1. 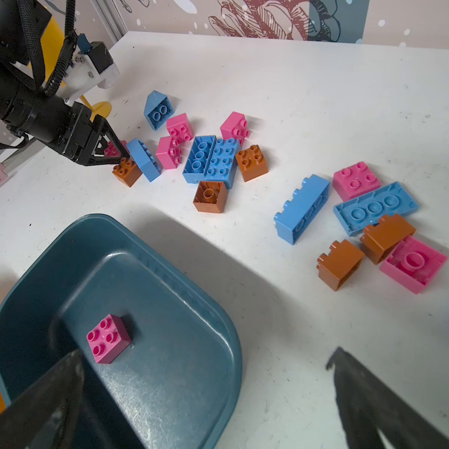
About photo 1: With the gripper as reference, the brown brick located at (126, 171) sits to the left.
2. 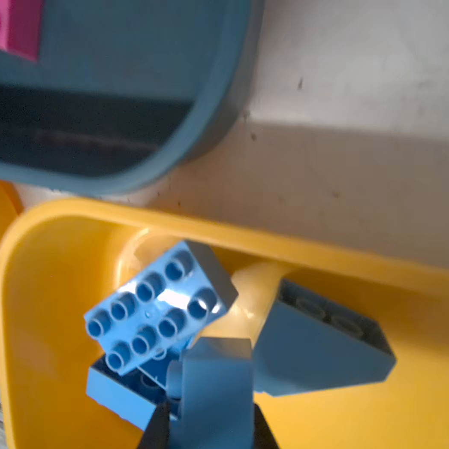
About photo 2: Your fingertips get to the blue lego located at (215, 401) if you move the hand 0 centimeters right, 2 centimeters up and 1 centimeter back.
